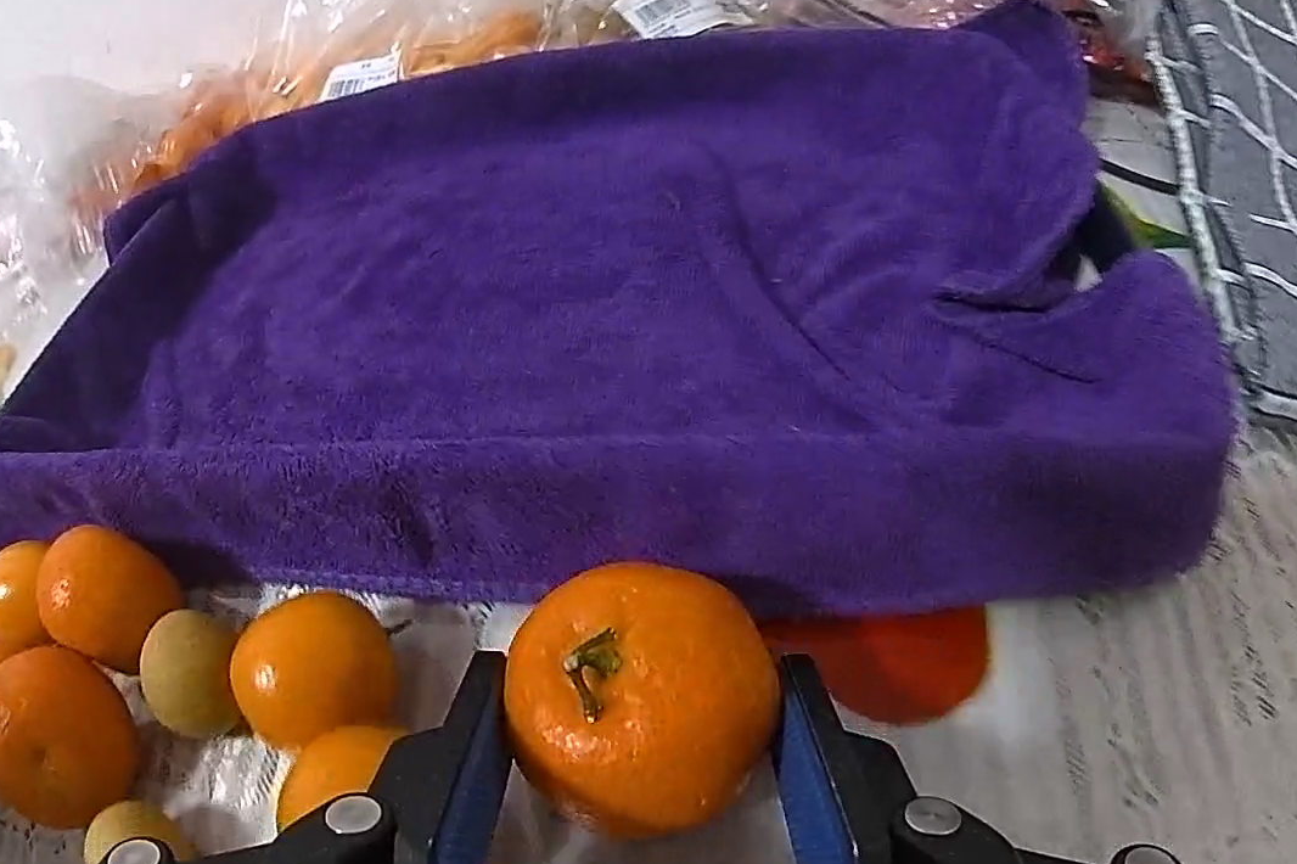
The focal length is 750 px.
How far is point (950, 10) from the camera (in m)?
0.250
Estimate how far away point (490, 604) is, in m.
0.152
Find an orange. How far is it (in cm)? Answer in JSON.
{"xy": [644, 700], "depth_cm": 9.5}
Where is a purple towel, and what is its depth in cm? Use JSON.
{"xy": [746, 310], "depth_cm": 18.6}
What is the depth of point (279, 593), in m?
0.163
